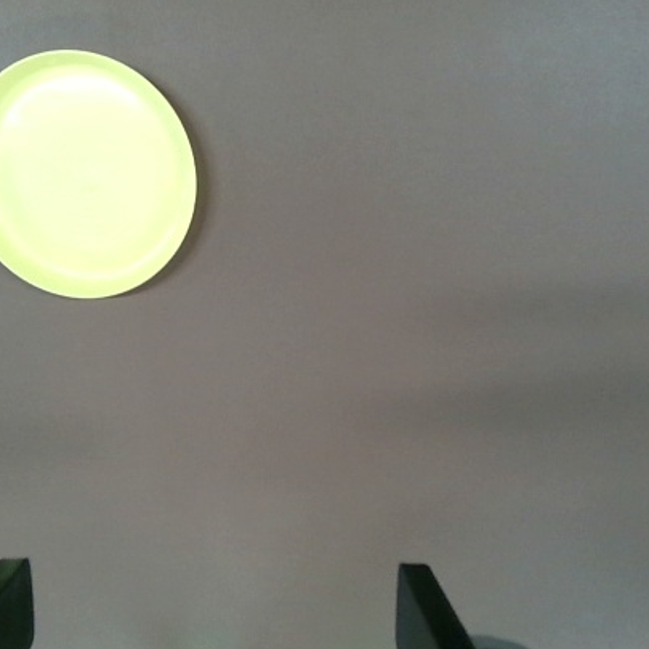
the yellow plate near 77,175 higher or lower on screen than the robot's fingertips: higher
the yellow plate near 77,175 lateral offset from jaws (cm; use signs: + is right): -13
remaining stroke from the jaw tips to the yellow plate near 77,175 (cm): 35
